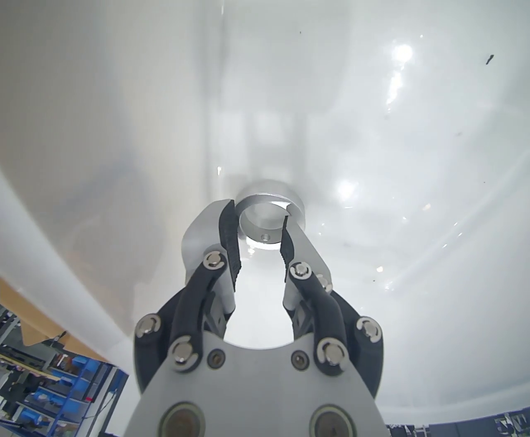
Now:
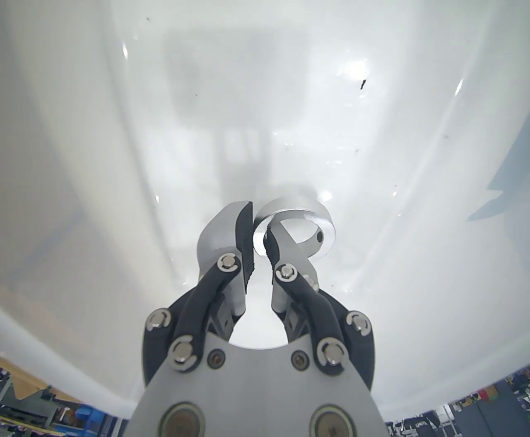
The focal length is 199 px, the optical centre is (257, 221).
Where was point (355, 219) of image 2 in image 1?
[430, 214]
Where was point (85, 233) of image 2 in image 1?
[129, 186]
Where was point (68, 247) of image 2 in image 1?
[111, 199]
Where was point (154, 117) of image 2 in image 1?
[241, 52]
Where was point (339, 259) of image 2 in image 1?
[395, 255]
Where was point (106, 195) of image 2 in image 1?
[158, 146]
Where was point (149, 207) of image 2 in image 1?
[203, 167]
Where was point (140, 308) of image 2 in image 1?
[169, 275]
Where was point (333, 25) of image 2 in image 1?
out of view
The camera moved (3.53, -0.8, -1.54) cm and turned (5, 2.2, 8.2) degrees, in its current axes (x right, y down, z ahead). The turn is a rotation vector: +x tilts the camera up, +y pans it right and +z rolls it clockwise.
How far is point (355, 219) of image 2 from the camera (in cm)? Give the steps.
Match in image 1: (430, 214)
Lens distortion: too large to triangulate
Depth by eye ≈ 14.5 cm
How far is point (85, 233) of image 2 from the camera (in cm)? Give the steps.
Match in image 1: (129, 186)
Lens distortion: too large to triangulate
Depth by eye ≈ 13.6 cm
